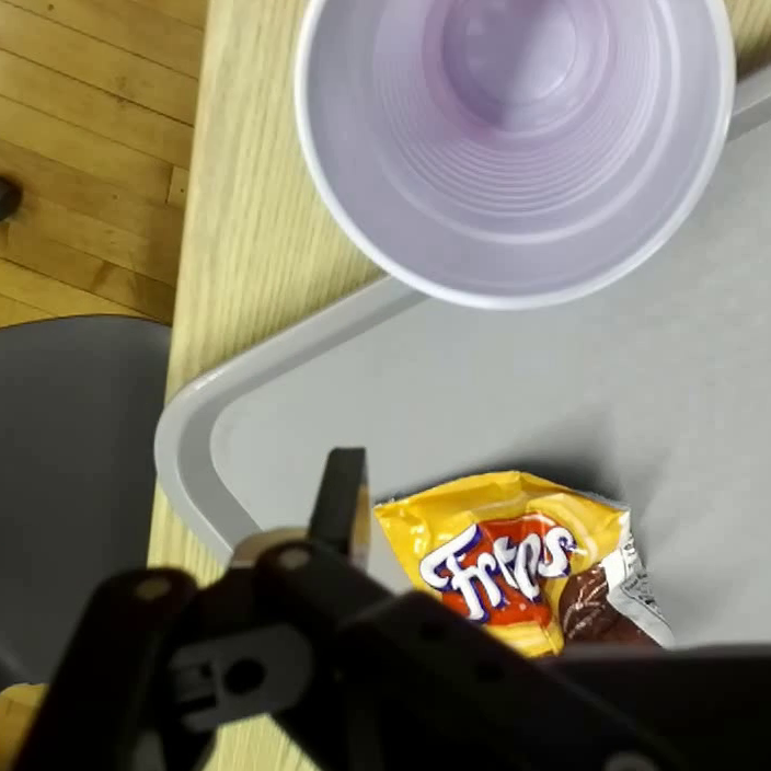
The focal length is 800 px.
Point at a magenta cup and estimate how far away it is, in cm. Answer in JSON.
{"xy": [510, 118], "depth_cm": 28.1}
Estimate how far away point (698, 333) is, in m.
0.311
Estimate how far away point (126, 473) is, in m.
0.755
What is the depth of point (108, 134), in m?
1.053
